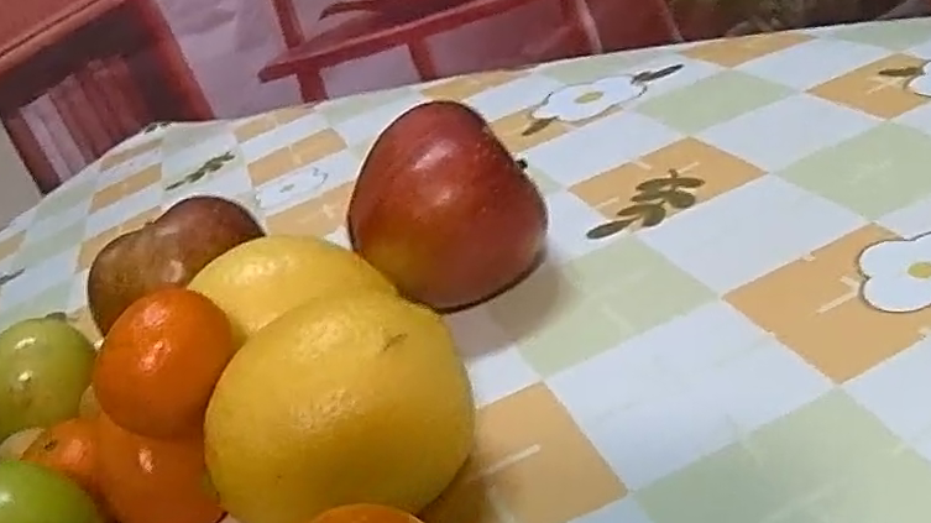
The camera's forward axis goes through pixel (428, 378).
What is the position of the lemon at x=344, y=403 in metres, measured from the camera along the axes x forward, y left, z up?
(0.191, 0.004, -0.004)
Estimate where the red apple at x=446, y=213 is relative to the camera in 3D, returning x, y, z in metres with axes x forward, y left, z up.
(0.254, -0.022, 0.047)
